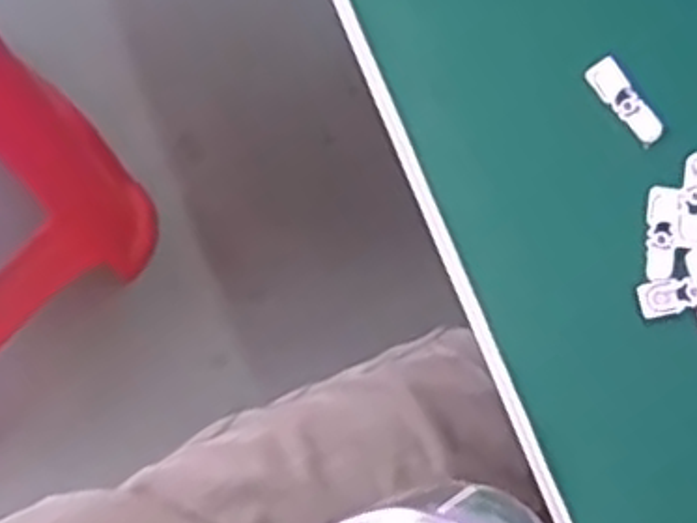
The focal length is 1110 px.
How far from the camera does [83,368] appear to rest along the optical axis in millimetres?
1147

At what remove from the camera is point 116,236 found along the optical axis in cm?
104.5

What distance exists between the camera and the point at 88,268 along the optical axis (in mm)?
1019

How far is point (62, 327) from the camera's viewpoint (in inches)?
44.94

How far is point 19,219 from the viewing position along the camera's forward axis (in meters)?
0.912

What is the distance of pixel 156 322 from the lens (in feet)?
3.756
